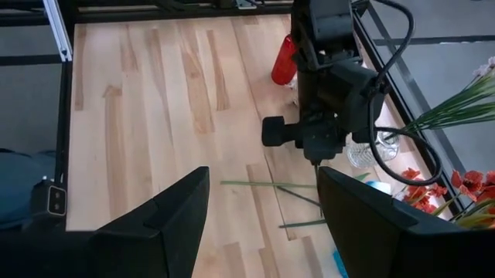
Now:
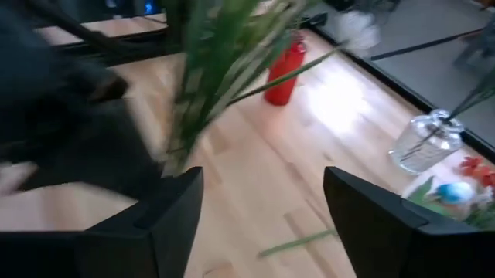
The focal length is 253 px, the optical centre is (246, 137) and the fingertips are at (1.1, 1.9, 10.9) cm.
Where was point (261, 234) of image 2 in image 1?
[227, 171]
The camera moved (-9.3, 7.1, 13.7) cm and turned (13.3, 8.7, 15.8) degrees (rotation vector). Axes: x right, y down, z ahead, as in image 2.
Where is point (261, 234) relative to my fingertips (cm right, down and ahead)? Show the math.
Same point in image 1: (227, 171)
Lens distortion: small
Without the rotation = (227, 171) rotated by (-13.3, -8.7, -15.8) degrees = (205, 245)
Shift in x = 205 - 261 = -56 px
Pixels from centre = 205 - 246 = -41 px
Depth = (focal length × move right - pixels from centre × move ahead) / shift = (253 × (-9.3) - (-41) × 13.7) / (-56) = (-2352.9 - (-561.7)) / (-56) = -1791.2 / (-56) = 32.0 cm
Right of the camera = (x - centre x) × depth / focal length = (261 - 246) × 32.0 / 253 = 1.9 cm
Down from the camera = (y - centre y) × depth / focal length = (234 - 137) × 32.0 / 253 = 12.3 cm
Offset = (right, down, depth) - fingertips = (1.9, 12.3, 32.0) - (1.1, 1.9, 10.9) = (0.8, 10.4, 21.1) cm
Between the fingers? no
